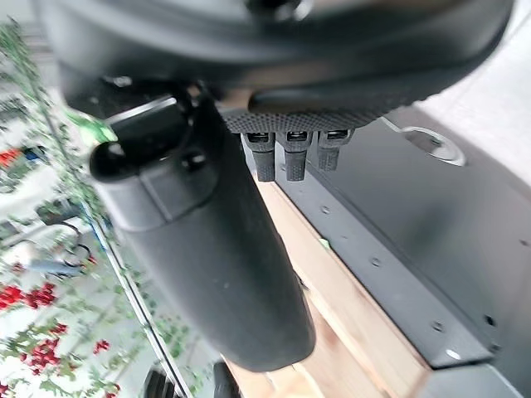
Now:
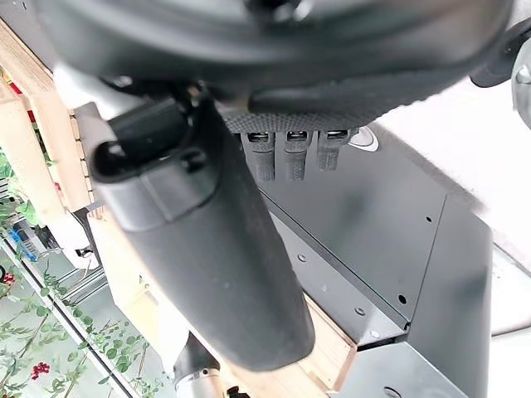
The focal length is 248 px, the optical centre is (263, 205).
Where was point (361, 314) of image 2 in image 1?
[439, 330]
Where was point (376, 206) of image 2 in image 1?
[461, 222]
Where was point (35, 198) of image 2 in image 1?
hidden
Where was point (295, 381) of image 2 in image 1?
[361, 385]
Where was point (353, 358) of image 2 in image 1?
[425, 377]
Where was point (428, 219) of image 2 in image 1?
[523, 243]
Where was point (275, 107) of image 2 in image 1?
on the gripper
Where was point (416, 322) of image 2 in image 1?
[509, 350]
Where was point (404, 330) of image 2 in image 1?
[491, 353]
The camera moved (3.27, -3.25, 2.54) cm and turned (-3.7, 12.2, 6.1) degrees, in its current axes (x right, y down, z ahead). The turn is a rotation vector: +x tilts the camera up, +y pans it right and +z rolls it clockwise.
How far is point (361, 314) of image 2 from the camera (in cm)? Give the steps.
Match in image 1: (439, 330)
Lens distortion: small
Corrected for the turn = (439, 330) rotated by (3.7, -12.2, -6.1) degrees = (375, 284)
Parallax in y = 284 - 314 = -30 px
Pixels from centre = 284 - 205 = 79 px
Depth = (focal length · move down - pixels from centre · move ahead) / parallax = (248 · (-3.25) - 79 · 2.54) / (-30) = (-806 - 200.66) / (-30) = -1006.66 / (-30) = 33.6 cm
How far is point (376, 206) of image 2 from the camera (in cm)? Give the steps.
Match in image 1: (461, 222)
Lens distortion: small
Corrected for the turn = (461, 222) rotated by (3.7, -12.2, -6.1) degrees = (386, 189)
Parallax in y = 189 - 206 = -17 px
Pixels from centre = 189 - 205 = -16 px
Depth = (focal length · move down - pixels from centre · move ahead) / parallax = (248 · (-3.25) - (-16) · 2.54) / (-17) = (-806 - (-40.64)) / (-17) = -765.36 / (-17) = 45.0 cm
